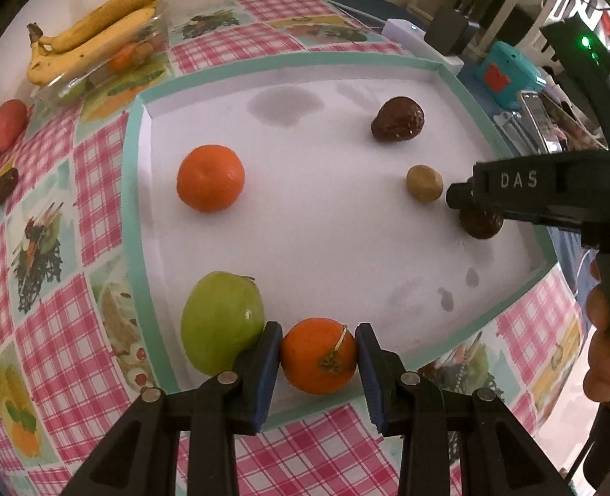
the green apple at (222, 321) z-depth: 95 mm
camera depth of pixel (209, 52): 202 mm
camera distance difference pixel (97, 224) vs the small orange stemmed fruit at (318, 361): 50 mm
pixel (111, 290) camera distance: 132 mm
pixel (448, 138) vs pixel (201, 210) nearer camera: pixel (201, 210)
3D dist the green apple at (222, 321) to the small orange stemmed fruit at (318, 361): 41 mm
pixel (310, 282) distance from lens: 145 mm
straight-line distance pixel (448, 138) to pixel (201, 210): 213 mm
